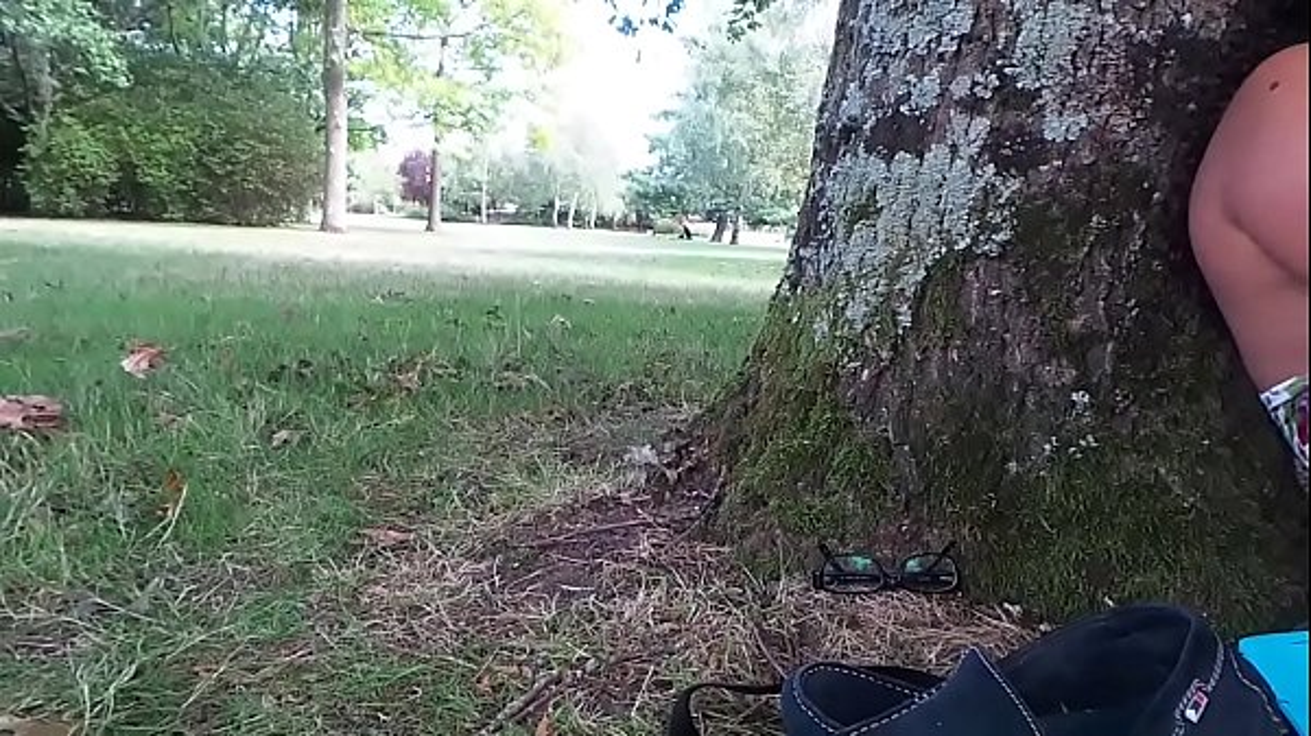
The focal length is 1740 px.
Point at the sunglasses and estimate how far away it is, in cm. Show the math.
Pixel: (888, 579)
Edge pixels: (811, 573), (960, 573)
Span in the image = 960 − 811 = 149 px
True span ≈ 13.5 cm
Depth = focal length × true span ÷ span in the image = 1740 × 13.5 ÷ 149 = 157.7 cm
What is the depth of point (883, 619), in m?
1.55
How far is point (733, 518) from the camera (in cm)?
168.4
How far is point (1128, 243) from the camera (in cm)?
153.9
